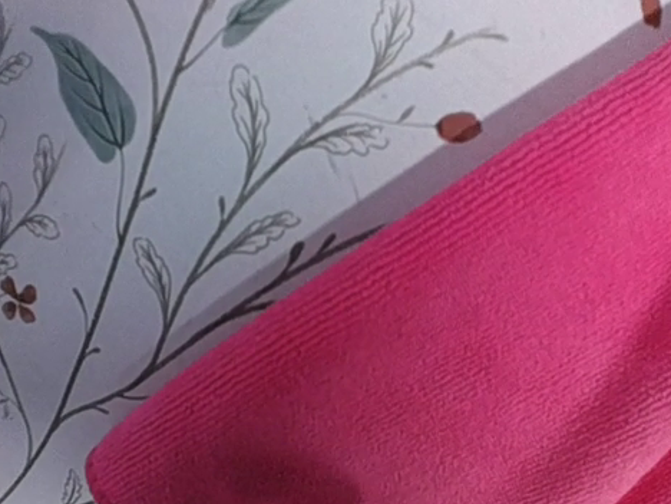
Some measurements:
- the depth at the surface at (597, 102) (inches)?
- 3.0 inches.
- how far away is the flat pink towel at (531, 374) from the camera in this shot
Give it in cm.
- 8.6 centimeters.
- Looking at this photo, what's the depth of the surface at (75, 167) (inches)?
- 3.5 inches.
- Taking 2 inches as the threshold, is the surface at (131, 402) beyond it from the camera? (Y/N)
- Y.
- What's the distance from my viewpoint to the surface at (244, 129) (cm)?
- 8.6 centimeters.
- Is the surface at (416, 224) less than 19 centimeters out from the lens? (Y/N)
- Y.
